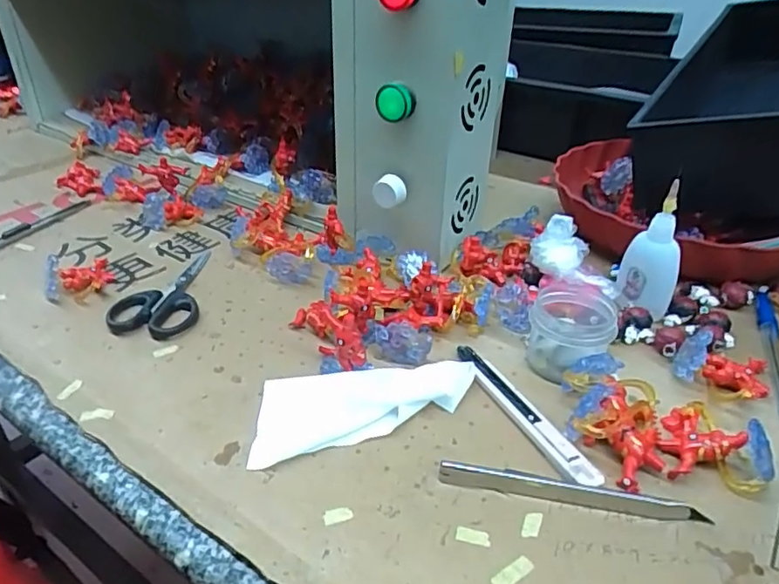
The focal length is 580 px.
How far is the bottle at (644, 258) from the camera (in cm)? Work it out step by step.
Endpoints: (678, 178), (638, 307)
Real span ≈ 9.8 cm
Span in the image = √((678 - 638)² + (307 - 178)²) = 135 px
Distance from the camera = focal length · real span / span in the image = 580 · 9.8 / 135 = 42.1 cm
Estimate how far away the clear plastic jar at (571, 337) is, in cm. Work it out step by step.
Endpoints: (560, 279), (560, 383)
Real span ≈ 6.9 cm
Span in the image = 383 - 279 = 104 px
Distance from the camera = focal length · real span / span in the image = 580 · 6.9 / 104 = 38.5 cm
